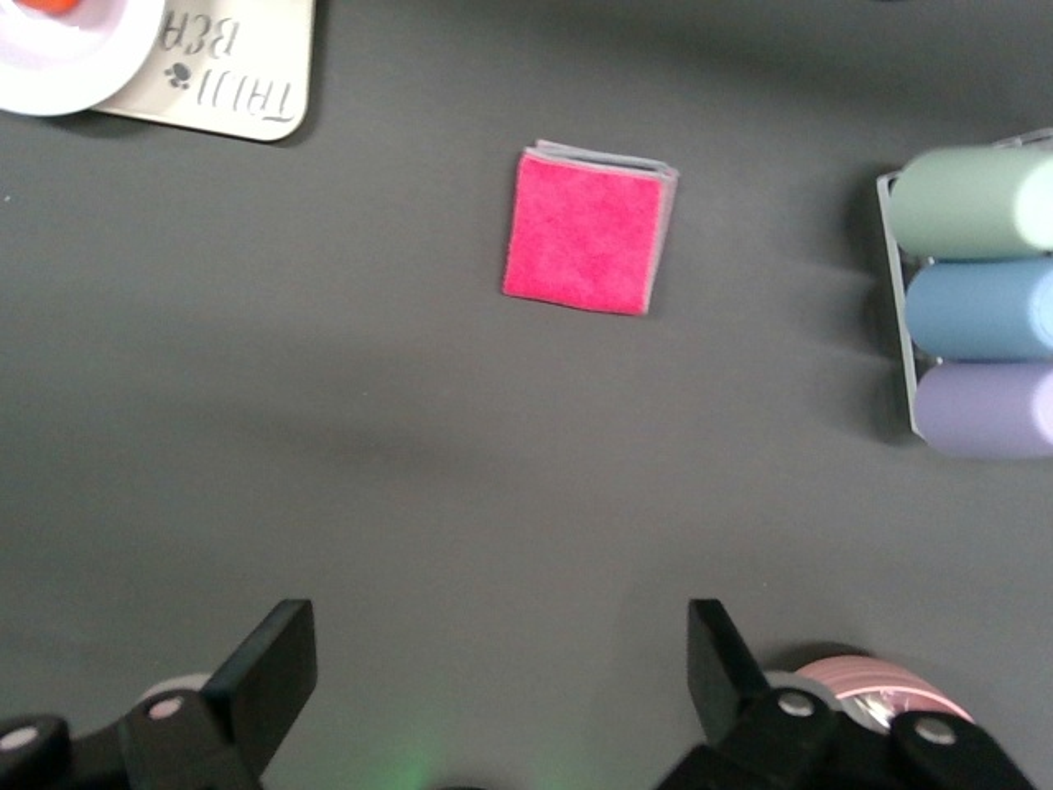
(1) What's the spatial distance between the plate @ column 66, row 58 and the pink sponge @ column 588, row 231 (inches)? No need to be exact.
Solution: about 17 inches
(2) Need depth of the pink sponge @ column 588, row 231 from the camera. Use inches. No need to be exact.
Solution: about 20 inches
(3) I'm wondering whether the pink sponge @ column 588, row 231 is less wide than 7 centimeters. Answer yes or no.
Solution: no
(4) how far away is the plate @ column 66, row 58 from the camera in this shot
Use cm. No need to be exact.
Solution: about 51 centimeters
